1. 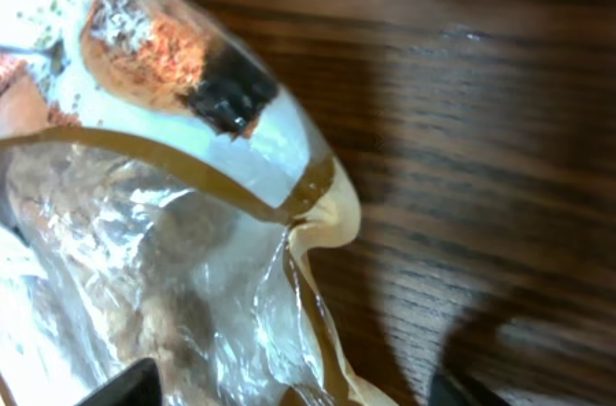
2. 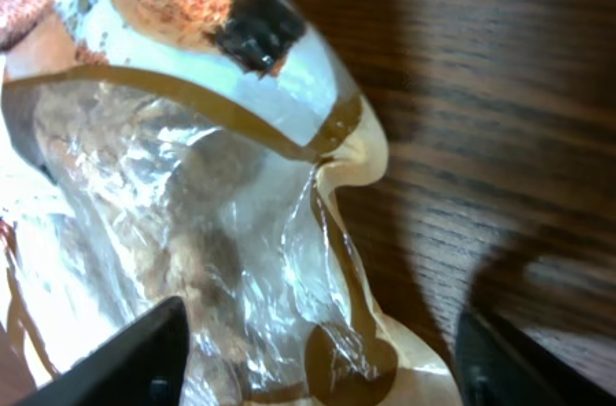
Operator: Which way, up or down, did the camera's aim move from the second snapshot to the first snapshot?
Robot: Up.
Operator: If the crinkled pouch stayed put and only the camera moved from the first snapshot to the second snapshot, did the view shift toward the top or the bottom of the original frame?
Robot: The bottom.
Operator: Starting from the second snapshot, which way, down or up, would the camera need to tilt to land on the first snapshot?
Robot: Up.
